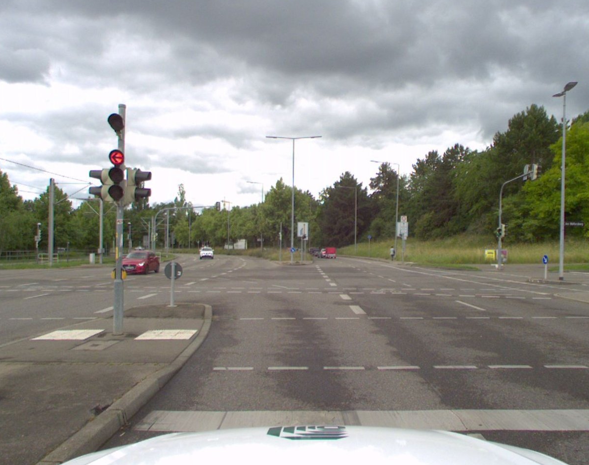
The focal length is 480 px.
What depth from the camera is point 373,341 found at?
757cm

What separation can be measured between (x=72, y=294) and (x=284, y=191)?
157ft

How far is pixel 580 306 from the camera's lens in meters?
11.8

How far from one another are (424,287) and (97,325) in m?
12.4

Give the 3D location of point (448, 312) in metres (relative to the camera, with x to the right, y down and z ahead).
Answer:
(3.50, 1.81, 10.77)

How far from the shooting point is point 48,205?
2728 inches

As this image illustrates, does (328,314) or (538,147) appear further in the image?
(538,147)

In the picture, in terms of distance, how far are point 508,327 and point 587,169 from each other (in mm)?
45060

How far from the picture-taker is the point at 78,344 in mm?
7440

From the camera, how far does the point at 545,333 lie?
8.13 metres

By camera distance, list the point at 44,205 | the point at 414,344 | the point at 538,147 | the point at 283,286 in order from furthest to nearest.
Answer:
the point at 44,205 > the point at 538,147 > the point at 283,286 > the point at 414,344

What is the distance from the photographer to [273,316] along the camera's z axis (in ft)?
34.5

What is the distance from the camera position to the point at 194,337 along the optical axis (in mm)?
7934

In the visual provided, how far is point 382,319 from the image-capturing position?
32.2 feet

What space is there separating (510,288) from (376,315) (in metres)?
8.77

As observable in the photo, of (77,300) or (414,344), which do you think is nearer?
(414,344)

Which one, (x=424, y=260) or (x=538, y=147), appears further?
(x=538, y=147)

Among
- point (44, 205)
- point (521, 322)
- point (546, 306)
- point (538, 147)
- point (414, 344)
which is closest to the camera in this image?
point (414, 344)

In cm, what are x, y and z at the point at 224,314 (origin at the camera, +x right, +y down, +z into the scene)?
(-157, 184, 1075)

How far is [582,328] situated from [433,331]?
2.76 metres

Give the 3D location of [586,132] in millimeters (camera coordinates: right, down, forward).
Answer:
(28039, -9454, 46021)

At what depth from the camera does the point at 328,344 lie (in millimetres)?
7407

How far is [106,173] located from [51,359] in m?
3.19
